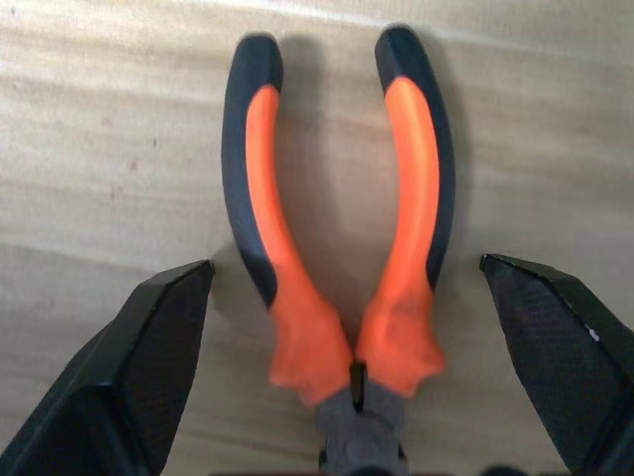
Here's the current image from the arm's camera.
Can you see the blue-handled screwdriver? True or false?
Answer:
False.
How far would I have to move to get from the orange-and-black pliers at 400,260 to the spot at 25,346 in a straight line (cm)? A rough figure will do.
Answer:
10 cm.
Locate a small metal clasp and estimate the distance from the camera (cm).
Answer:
Small metal clasp not visible.
